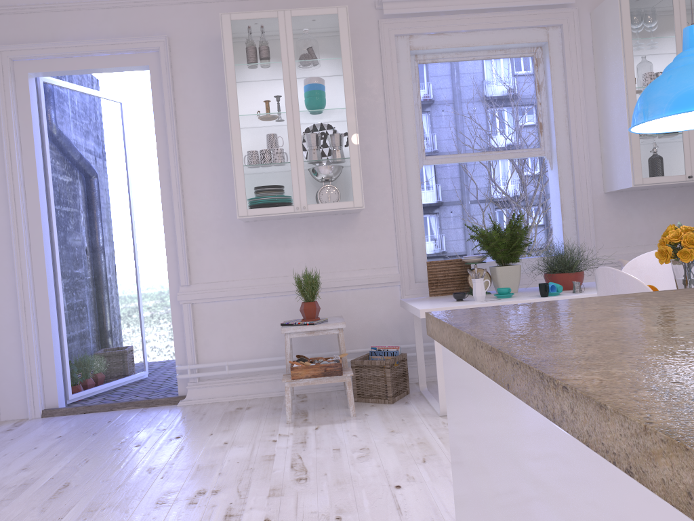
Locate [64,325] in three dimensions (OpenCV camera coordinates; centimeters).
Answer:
(-207, 48, 440)

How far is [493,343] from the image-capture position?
2.52 feet

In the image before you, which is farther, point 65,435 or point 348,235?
point 348,235

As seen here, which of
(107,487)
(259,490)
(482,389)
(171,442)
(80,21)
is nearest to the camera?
(482,389)

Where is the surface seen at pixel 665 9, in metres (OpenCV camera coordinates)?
(2.12, -1.67, 4.00)

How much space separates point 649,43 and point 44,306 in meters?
4.49

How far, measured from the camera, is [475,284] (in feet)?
11.4

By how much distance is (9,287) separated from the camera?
414 cm

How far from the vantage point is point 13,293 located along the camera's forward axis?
13.6ft

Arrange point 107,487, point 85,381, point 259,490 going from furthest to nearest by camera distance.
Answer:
point 85,381 > point 107,487 > point 259,490

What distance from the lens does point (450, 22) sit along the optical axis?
4300 millimetres

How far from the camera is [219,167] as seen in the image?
4220 millimetres

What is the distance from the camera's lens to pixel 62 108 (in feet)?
15.0

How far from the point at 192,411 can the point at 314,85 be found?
228cm

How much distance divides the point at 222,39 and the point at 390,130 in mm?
1286

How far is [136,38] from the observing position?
413cm

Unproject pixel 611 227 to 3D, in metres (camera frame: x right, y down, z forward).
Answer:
(1.94, -0.24, 4.40)

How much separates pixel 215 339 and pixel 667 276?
2.86 metres

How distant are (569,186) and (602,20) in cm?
117

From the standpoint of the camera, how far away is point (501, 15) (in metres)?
4.32

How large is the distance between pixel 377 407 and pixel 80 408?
6.87 feet

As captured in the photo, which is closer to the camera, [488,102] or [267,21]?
[267,21]
